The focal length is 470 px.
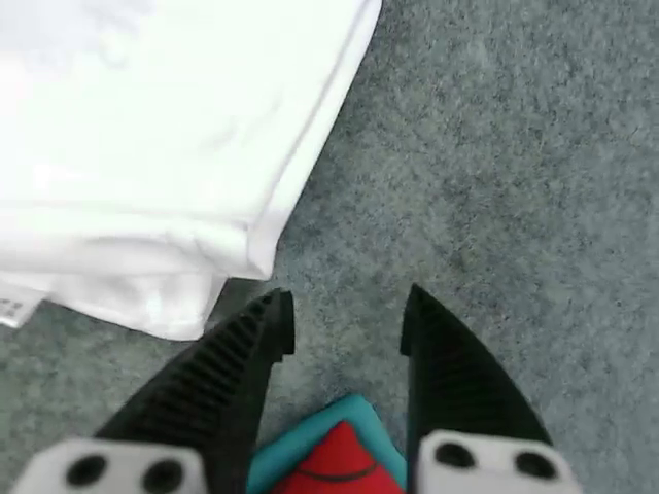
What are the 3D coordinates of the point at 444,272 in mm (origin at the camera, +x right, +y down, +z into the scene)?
(55, 14, 213)

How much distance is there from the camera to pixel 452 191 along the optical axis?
205mm

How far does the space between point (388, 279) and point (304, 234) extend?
0.04 metres

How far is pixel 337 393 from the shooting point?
212 mm

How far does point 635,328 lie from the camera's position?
26.0 cm

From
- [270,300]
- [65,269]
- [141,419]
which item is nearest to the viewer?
[141,419]

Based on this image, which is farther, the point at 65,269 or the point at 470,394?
the point at 65,269

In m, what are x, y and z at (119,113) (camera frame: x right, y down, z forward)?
(-0.067, -0.042, 0.155)

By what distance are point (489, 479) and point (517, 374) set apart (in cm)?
19.0

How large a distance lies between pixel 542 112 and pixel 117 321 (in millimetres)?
194

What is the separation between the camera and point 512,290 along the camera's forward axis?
0.749 feet

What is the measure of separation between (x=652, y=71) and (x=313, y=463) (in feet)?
0.77

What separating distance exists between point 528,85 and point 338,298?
0.12m

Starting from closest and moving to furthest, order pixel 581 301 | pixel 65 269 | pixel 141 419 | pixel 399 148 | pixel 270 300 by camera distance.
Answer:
pixel 141 419 < pixel 270 300 < pixel 65 269 < pixel 399 148 < pixel 581 301

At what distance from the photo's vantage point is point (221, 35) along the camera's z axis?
0.16m

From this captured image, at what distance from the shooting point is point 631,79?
0.22 meters

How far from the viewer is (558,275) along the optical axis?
0.769 feet

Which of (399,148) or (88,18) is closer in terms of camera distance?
(88,18)

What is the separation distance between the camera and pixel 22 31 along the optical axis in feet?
0.47

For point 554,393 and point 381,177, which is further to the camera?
point 554,393

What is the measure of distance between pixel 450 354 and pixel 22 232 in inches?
5.30

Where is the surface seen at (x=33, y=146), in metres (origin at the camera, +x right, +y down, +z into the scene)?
(-0.094, -0.030, 0.151)

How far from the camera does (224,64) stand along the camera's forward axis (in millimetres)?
158
